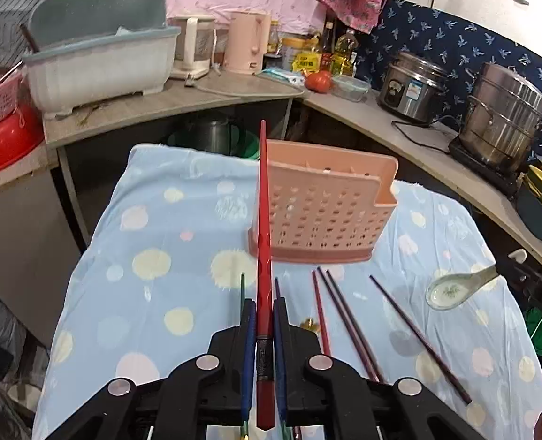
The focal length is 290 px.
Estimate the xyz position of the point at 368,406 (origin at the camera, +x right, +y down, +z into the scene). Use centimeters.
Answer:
(2.2, 4.2, 5.3)

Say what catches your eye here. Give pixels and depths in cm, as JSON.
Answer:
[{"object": "red chopstick", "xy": [263, 227], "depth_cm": 15.8}]

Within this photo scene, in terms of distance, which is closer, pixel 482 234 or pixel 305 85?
pixel 482 234

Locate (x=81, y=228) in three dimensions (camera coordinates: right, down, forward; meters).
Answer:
(-0.513, 0.018, 0.665)

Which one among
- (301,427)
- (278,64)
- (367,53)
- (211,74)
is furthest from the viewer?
(367,53)

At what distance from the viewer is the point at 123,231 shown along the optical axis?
1.247 ft

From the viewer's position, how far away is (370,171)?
385mm

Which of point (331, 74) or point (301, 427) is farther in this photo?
point (331, 74)

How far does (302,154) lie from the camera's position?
36.2 cm

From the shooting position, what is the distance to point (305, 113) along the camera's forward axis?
1062mm

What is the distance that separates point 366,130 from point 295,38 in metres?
0.695

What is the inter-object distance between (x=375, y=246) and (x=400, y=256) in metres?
0.046

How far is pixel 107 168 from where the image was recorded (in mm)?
880

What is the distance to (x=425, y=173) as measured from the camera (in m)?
0.731

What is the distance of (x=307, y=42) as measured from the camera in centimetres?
104.7

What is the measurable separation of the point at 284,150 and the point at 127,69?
1.664 ft

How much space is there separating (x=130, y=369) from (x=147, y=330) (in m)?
0.051

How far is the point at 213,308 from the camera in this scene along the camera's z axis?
31.9cm
